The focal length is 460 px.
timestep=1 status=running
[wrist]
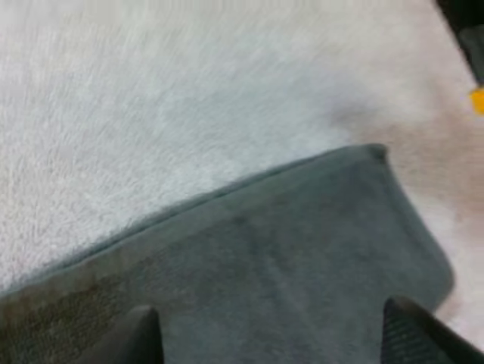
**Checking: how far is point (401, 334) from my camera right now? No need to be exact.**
9 cm

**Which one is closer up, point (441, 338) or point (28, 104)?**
point (441, 338)

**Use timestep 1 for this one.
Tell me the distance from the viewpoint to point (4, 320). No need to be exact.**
17 cm

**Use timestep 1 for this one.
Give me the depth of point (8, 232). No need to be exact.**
19 cm

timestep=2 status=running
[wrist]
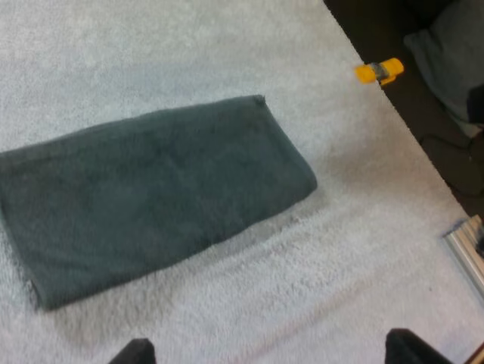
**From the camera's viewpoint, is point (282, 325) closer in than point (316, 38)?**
yes

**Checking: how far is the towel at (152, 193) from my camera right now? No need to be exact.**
36 cm

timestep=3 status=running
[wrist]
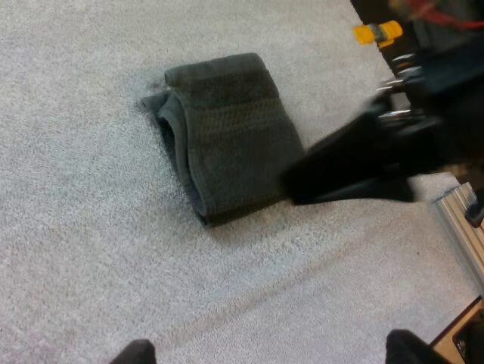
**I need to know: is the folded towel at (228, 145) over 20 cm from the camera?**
yes

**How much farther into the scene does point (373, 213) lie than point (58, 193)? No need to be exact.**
17 cm

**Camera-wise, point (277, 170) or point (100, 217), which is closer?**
point (100, 217)

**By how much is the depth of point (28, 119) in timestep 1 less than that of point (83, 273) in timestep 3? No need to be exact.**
9 cm

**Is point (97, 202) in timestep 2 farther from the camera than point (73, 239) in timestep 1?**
yes

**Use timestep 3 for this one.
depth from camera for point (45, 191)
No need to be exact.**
30 cm

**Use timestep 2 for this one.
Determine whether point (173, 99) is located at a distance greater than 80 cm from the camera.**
no

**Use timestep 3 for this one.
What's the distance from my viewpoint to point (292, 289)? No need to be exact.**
39 cm

